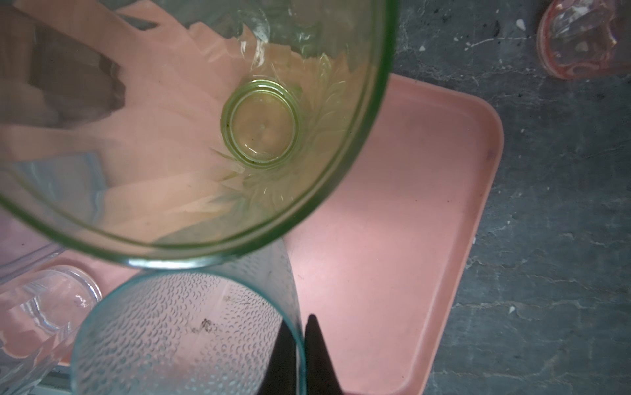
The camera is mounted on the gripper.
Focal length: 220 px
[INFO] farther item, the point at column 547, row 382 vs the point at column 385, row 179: point at column 547, row 382
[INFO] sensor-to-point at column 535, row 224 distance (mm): 196
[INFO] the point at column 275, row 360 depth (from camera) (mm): 67
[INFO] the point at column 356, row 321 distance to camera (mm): 202
